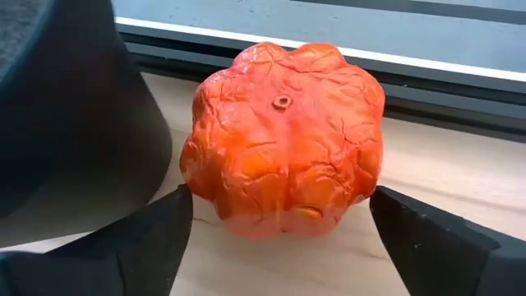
> According to the camera on the gripper, do we move up or down to point at the orange pumpkin at (280, 160)? Format: JSON
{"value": "up"}
> teleop check: sideways distance from claw to the orange pumpkin at (280, 160) in centimeters? Format: JSON Count left as positive.
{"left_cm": 0.5}
